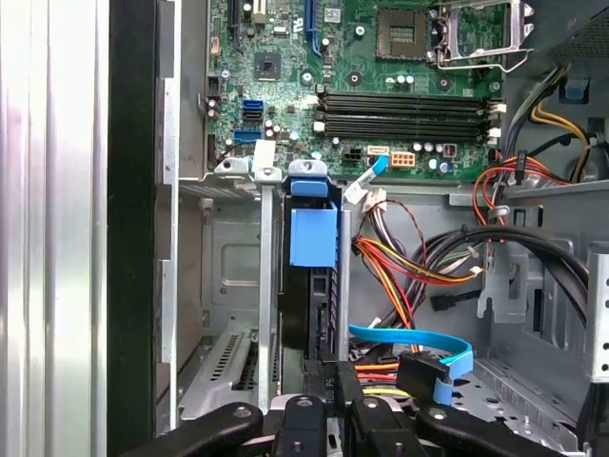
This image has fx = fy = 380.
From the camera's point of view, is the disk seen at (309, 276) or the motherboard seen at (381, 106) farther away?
The motherboard, it's more distant.
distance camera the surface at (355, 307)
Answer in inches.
It's roughly 13.0 inches from the lens.
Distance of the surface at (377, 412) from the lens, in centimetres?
The surface at (377, 412) sits about 10.6 centimetres away.
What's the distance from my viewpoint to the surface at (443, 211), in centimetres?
Approximately 32.7 centimetres.
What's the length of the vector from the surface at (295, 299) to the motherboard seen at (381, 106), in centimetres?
Estimated: 19.8 centimetres.
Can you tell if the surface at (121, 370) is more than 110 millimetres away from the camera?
yes
